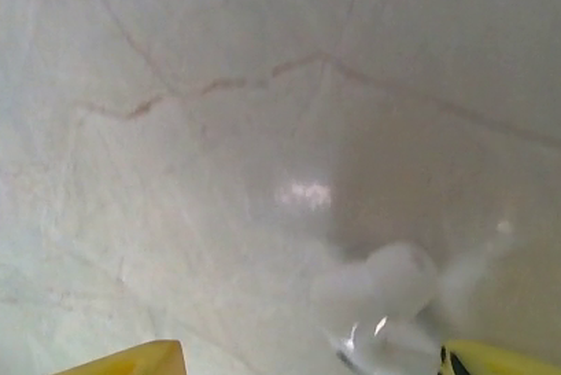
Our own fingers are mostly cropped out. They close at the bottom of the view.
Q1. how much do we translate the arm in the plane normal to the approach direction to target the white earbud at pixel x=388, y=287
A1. 15 millimeters to the right, 7 millimeters up

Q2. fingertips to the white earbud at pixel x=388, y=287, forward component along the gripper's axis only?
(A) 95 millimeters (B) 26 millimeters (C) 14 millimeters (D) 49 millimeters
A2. (C) 14 millimeters

